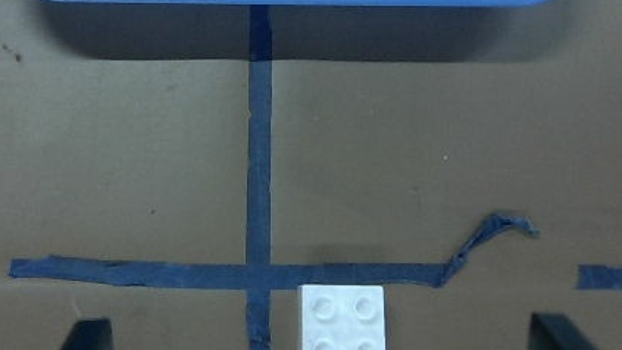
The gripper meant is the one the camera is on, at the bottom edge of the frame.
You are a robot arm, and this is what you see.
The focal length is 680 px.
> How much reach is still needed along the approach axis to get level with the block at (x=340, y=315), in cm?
Looks like 9.9 cm.
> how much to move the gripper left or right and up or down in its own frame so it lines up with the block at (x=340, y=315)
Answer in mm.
It's 16 mm to the right and 39 mm down.
